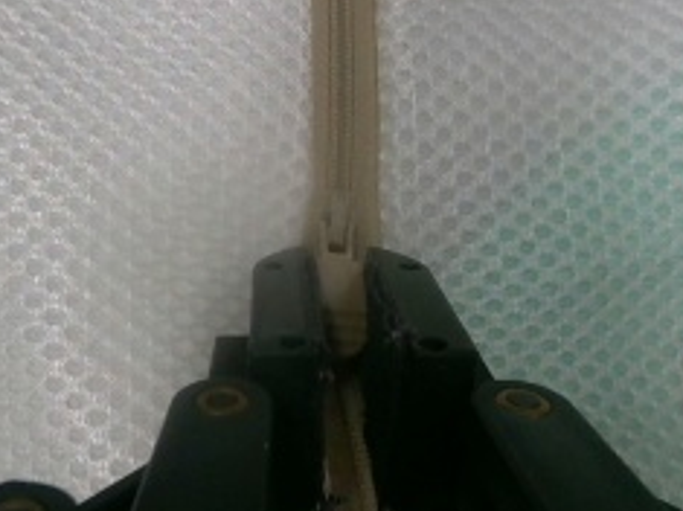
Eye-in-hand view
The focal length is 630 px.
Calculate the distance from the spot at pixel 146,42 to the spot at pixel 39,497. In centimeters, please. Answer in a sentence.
Going straight from the spot at pixel 146,42 to the spot at pixel 39,497 covers 8.6 cm.

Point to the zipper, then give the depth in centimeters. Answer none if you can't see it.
347,76, 11.3 cm

